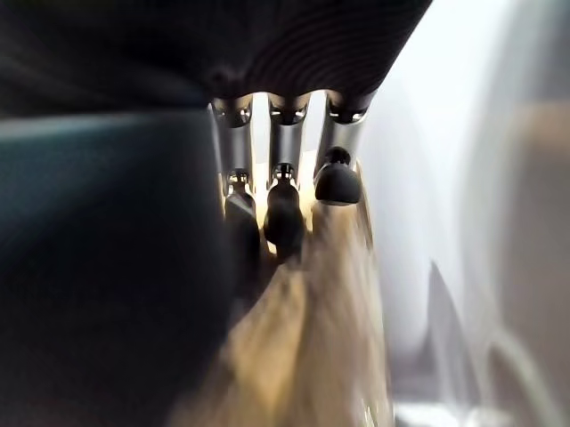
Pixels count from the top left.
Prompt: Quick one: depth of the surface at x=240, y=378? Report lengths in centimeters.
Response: 5.4cm.

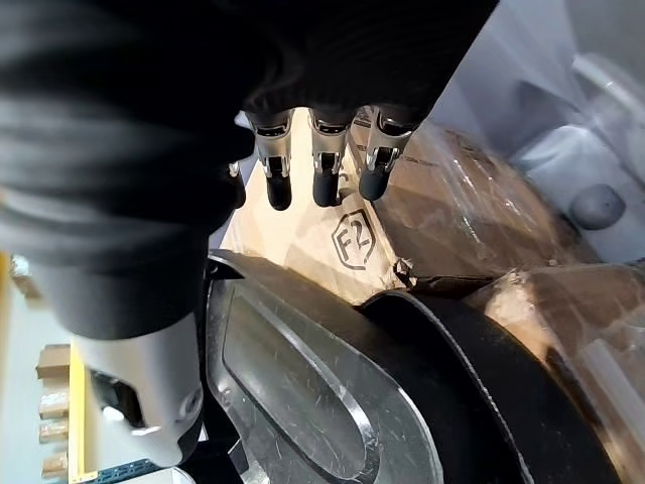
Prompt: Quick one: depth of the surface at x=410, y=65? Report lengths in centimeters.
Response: 6.8cm.

